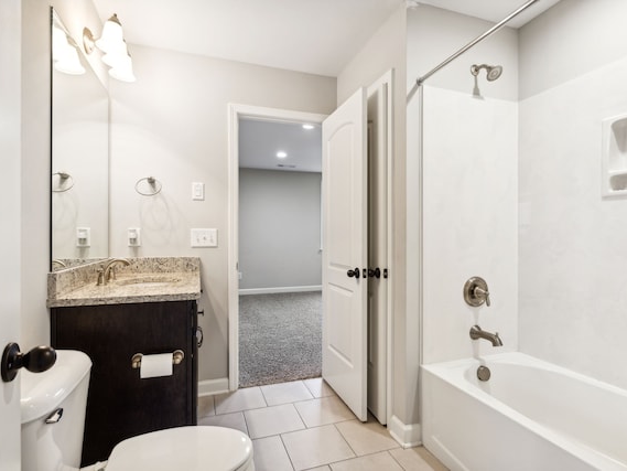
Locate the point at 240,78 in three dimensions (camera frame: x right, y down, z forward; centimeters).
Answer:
(-53, -115, 255)

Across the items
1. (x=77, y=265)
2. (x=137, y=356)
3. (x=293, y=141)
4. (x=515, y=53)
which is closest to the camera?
(x=137, y=356)

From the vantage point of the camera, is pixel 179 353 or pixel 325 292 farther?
pixel 325 292

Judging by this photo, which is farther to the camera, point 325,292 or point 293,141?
point 293,141

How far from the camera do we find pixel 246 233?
656 cm

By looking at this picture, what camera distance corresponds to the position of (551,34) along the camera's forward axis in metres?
1.94

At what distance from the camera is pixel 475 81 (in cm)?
199

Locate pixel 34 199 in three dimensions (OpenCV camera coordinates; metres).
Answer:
(-1.09, -0.14, 1.37)

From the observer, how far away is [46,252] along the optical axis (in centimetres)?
147

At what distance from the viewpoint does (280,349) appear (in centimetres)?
345

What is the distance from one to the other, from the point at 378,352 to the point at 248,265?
4752 millimetres

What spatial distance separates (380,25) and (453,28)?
42 cm

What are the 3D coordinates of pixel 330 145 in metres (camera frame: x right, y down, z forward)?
(0.12, -0.65, 2.48)

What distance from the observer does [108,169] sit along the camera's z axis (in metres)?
2.27

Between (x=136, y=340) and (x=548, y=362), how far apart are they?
2180 millimetres

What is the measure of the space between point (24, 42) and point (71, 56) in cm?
39

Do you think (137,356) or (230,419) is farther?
(230,419)

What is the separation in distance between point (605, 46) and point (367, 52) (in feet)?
4.17

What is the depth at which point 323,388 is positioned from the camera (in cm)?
255

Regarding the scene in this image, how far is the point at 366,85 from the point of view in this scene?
2274 millimetres

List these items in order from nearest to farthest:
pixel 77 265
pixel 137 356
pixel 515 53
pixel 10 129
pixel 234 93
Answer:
pixel 10 129
pixel 137 356
pixel 77 265
pixel 515 53
pixel 234 93

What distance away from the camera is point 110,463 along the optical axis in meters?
1.04

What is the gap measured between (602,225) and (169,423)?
2.29 metres
